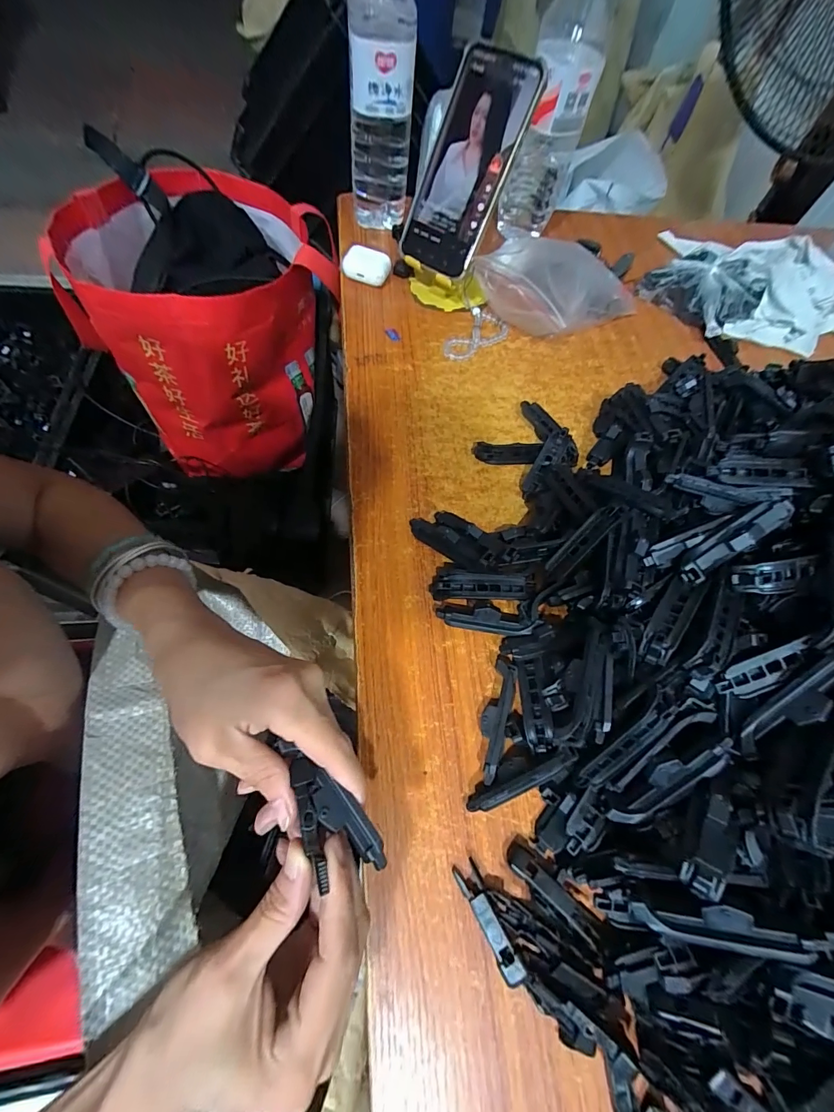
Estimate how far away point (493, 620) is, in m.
0.28
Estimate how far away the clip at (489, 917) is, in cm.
21.7
